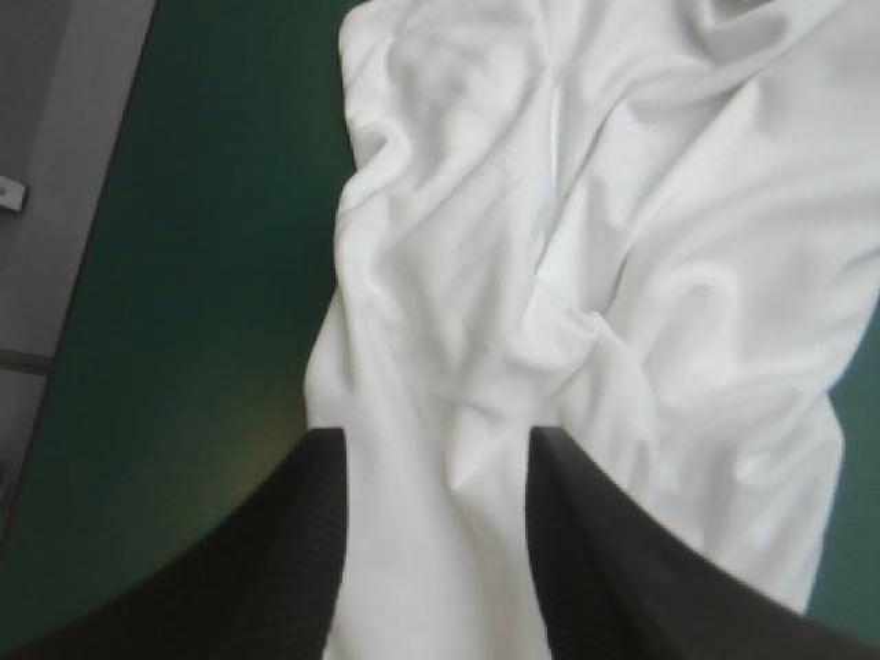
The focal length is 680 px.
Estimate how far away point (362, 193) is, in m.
0.293
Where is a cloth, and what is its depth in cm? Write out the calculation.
Position in the image: (609, 223)
Endpoints: (322, 330), (862, 330)
Size in the image = 862 - 322 = 540 px
Actual size: about 21.1 cm
Distance = focal length * actual size / size in the image = 680 * 21.1 / 540 = 26.6 cm
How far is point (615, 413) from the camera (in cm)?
26.8
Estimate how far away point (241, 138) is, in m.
0.324
